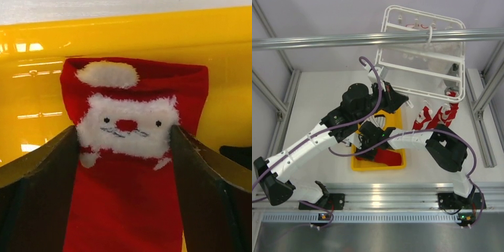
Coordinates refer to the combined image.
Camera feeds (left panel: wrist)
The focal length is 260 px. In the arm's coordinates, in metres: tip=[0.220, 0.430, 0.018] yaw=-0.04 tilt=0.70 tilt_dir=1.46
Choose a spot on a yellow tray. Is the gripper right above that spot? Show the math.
Yellow tray: pixel (0, 47)
Spot straight below the gripper: (124, 130)
Gap right in the picture ≈ -0.043 m
Gap up in the picture ≈ 0.046 m
Picture right, in the arm's axes = (cos(yaw), sin(yaw)) = (cos(-0.04), sin(-0.04)) = (0.999, -0.040)
Picture up, in the arm's axes = (-sin(yaw), cos(yaw)) = (0.040, 0.999)
Move = gap right × picture right + gap up × picture up = -0.043 × (0.999, -0.040) + 0.046 × (0.040, 0.999) = (-0.041, 0.048) m
New position = tip + move = (0.220, 0.430) + (-0.041, 0.048) = (0.179, 0.478) m
Length of the move = √((-0.041)² + 0.048²) = 0.063 m
Lined up (within 0.02 m)? 0.063 ≥ 0.02, so no
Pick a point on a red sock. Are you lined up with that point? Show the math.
Red sock: pixel (134, 84)
Spot straight below the gripper: (124, 130)
Gap right in the picture ≈ 0.004 m
Gap up in the picture ≈ 0.030 m
Picture right, in the arm's axes = (cos(yaw), sin(yaw)) = (cos(-0.04), sin(-0.04)) = (0.999, -0.040)
Picture up, in the arm's axes = (-sin(yaw), cos(yaw)) = (0.040, 0.999)
Move = gap right × picture right + gap up × picture up = 0.004 × (0.999, -0.040) + 0.030 × (0.040, 0.999) = (0.005, 0.030) m
New position = tip + move = (0.220, 0.430) + (0.005, 0.030) = (0.225, 0.460) m
Length of the move = √(0.005² + 0.030²) = 0.030 m
Lined up (within 0.02 m)? 0.030 ≥ 0.02, so no
